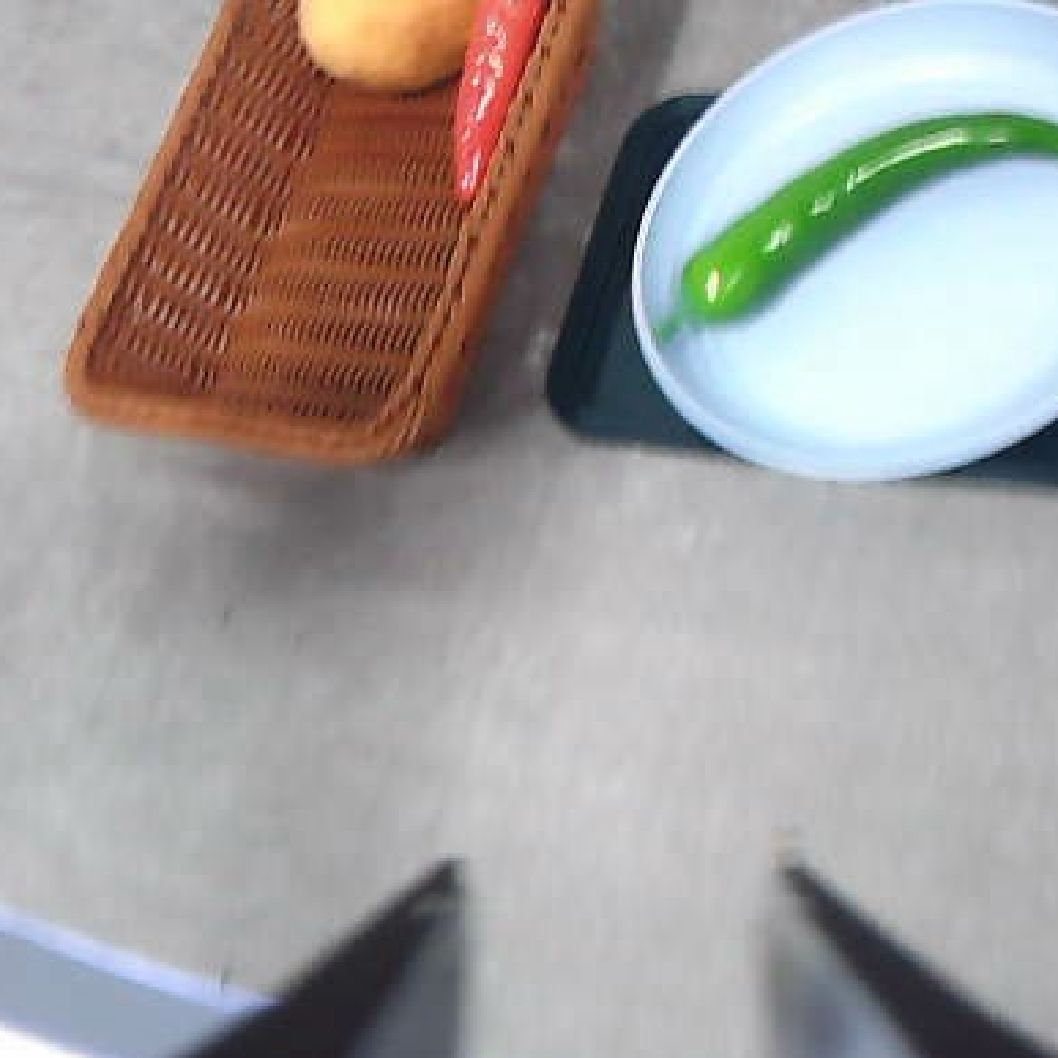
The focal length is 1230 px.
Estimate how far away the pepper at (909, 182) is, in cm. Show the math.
Real span ≈ 13.9 cm
Opposite edges: (681, 281), (1048, 123)
Span in pixels = √((1048 − 681)² + (281 − 123)²) = 400 px
Depth = focal length × real span ÷ span in pixels = 1230 × 13.9 ÷ 400 = 42.7 cm
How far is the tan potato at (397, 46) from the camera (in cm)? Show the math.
Real span ≈ 7.0 cm
Opposite edges: (307, 46), (466, 46)
Span in pixels = 466 − 307 = 159 px
Depth = focal length × real span ÷ span in pixels = 1230 × 7.0 ÷ 159 = 54.2 cm
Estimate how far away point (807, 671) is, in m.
0.436
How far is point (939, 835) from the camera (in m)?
0.402
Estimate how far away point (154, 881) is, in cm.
51.4
